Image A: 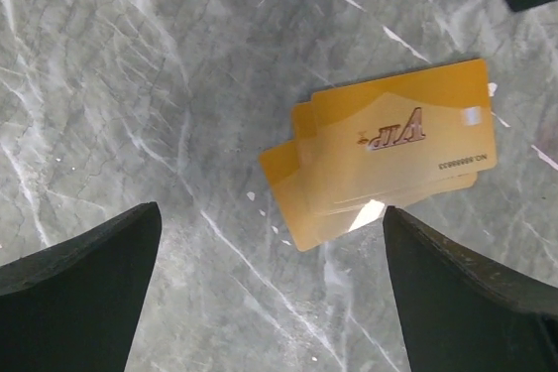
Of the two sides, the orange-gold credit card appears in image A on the right.
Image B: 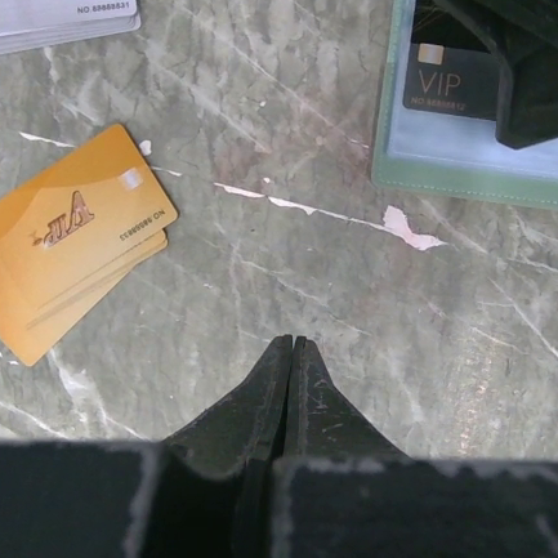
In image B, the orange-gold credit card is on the left.
